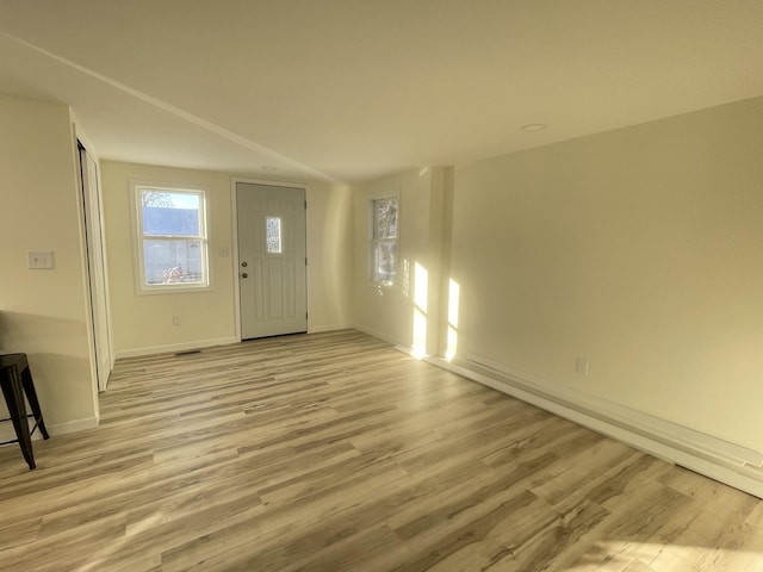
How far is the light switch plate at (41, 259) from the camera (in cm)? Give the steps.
Edges: (27, 260), (54, 260)
Physical size: about 16.9 cm
Size in pixels = 54 - 27 = 27 px
Focal length: about 360 px
Distance = focal length * physical size / size in pixels = 360 * 16.9 / 27 = 225.3 cm
